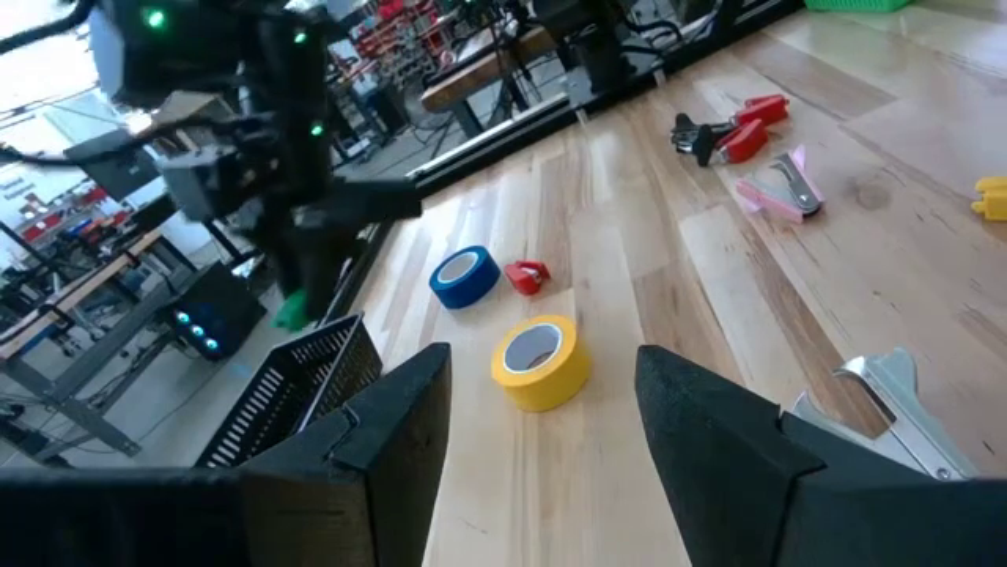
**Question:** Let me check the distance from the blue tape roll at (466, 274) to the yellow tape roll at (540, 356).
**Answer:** Just about 5.9 inches.

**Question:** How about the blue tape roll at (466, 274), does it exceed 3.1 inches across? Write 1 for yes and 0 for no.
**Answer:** 0

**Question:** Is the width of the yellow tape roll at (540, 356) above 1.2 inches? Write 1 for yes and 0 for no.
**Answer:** 1

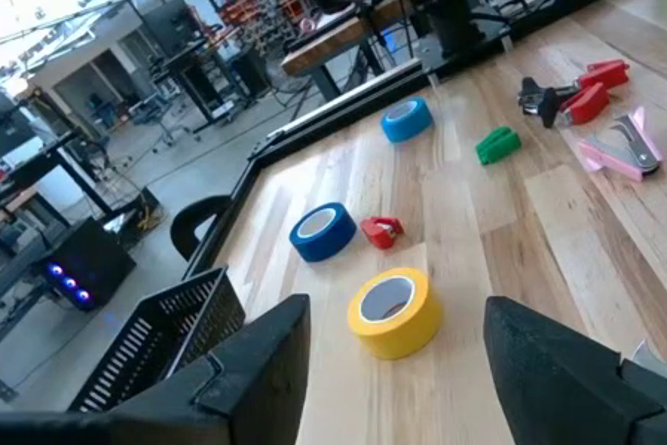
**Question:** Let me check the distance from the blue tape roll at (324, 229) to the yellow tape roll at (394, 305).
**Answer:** Just about 5.9 inches.

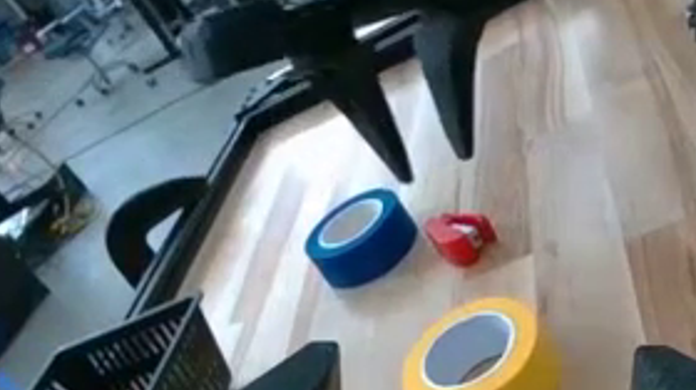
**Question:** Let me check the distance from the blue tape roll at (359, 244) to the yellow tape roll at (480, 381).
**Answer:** Just about 6.4 inches.

